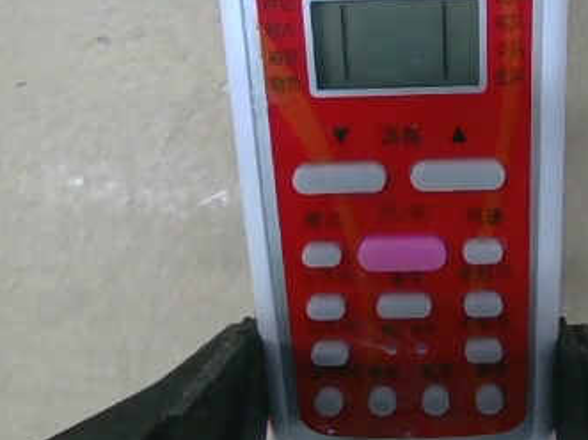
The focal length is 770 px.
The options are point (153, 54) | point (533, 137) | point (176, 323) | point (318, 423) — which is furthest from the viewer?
point (176, 323)

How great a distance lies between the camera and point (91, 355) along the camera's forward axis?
0.20 meters

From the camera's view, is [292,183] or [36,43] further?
[36,43]

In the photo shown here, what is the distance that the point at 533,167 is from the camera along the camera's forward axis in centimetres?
11.8

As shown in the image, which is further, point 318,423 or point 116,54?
point 116,54

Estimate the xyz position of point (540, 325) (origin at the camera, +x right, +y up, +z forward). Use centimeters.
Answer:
(4.2, -1.8, 12.7)

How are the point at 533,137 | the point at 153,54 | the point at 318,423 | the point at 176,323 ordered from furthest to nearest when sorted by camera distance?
1. the point at 176,323
2. the point at 153,54
3. the point at 318,423
4. the point at 533,137

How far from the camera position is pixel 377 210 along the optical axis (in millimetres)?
124

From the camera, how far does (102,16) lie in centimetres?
16.7

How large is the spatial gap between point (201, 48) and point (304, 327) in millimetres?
65

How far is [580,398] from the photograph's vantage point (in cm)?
11.2

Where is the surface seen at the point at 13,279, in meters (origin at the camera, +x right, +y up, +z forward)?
(-0.065, -0.014, 0.198)

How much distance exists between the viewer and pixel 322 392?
0.14 m

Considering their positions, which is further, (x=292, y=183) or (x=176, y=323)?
(x=176, y=323)

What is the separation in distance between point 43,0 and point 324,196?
0.270 ft

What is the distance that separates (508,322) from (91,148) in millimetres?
101

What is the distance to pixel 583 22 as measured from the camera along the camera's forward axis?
144mm

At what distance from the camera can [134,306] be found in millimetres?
193

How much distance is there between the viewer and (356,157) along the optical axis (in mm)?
122

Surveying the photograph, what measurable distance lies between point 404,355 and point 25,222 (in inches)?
3.99

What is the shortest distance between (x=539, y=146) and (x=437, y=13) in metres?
0.03

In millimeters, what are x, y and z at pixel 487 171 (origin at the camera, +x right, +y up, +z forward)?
(31, 8, 119)
